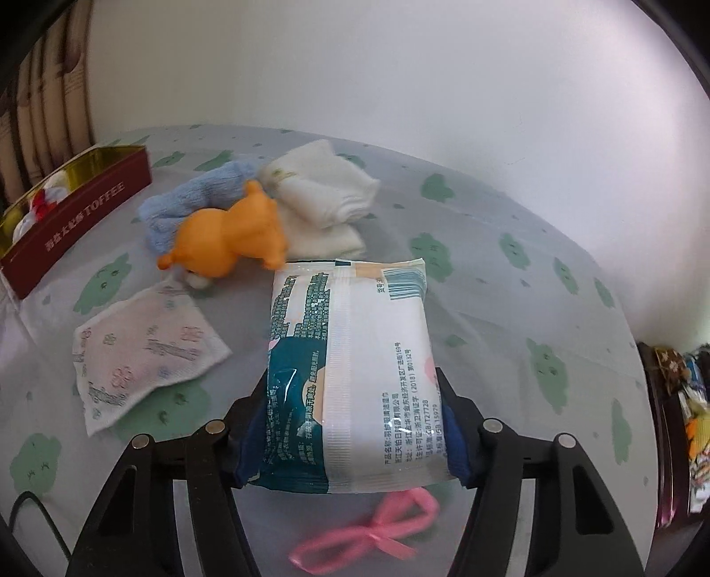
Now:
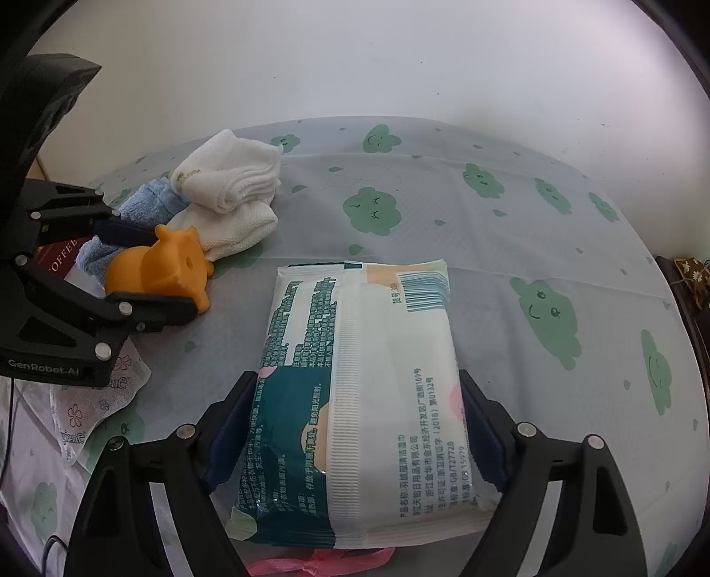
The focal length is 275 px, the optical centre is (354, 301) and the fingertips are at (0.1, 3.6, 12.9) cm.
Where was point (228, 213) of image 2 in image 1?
[321, 229]
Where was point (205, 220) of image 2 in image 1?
[294, 226]
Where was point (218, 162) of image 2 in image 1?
[316, 173]
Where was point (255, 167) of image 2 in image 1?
[355, 194]
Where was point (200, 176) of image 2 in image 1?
[301, 182]
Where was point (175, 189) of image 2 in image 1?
[265, 181]
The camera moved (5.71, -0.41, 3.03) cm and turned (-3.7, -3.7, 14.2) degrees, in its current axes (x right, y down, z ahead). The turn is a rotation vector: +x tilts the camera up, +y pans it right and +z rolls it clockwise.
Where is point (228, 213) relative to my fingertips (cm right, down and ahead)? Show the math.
In image 1: (321, 229)
Lens distortion: too large to triangulate
Depth by eye ≈ 16.1 cm
Right of the camera ≈ -8.3 cm
Down from the camera ≈ -5.8 cm
From the fingertips = (right, down, depth) − fingertips = (-8.3, -5.8, 16.1) − (0.1, 3.6, 12.9) = (-8.4, -9.4, 3.2) cm
Would closing now pinch that exact spot? no
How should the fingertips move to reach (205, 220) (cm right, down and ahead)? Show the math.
In image 1: (294, 226)
Lens distortion: too large to triangulate
Depth by eye ≈ 16.1 cm
Right of the camera ≈ -10.1 cm
Down from the camera ≈ -5.5 cm
From the fingertips = (right, down, depth) − fingertips = (-10.1, -5.5, 16.1) − (0.1, 3.6, 12.9) = (-10.2, -9.1, 3.2) cm
Would closing now pinch that exact spot? no
